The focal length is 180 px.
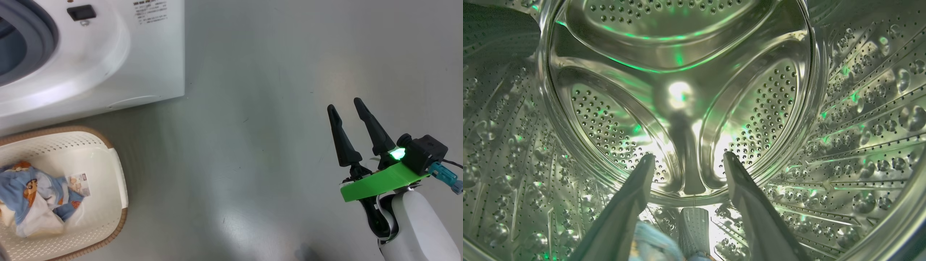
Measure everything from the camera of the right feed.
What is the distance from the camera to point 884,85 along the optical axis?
0.239 meters

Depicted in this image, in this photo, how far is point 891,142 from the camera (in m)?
0.224
